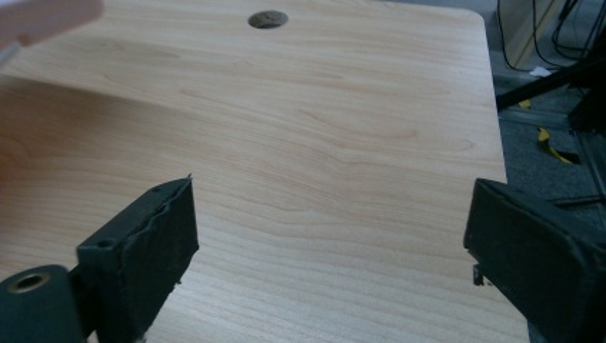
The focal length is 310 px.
Prompt: How far into the scene is the surface at <308, 20>, counting from the camera? Answer in m. Reply in plain English.
Response: I'd estimate 0.384m.

Prompt: How far into the scene is the surface at <60, 132>, counting from the camera? Answer in m. Reply in plain English.
Response: I'd estimate 0.263m.

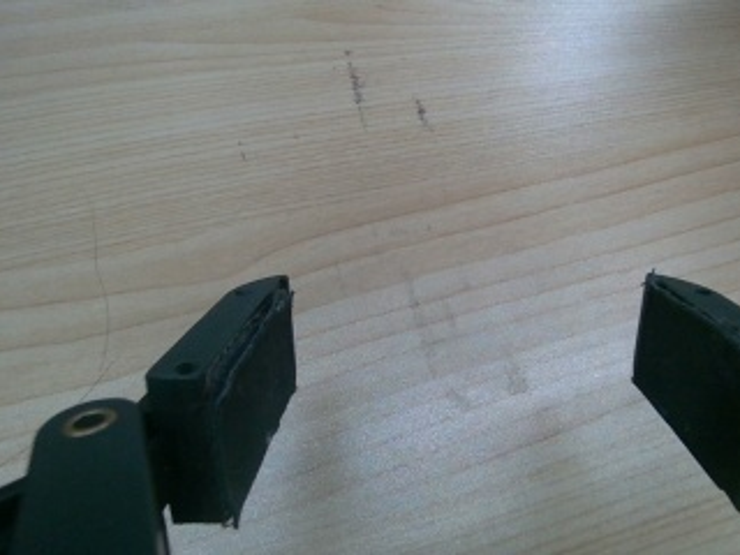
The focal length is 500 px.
Prompt: How far into the scene is the surface at <401, 290>, counting from the camera? Answer in m. Reply in plain English.
Response: I'd estimate 0.148m.

Prompt: How far into the scene is the surface at <722, 459>, counting from the camera? Answer in m. Reply in plain English.
Response: I'd estimate 0.073m.

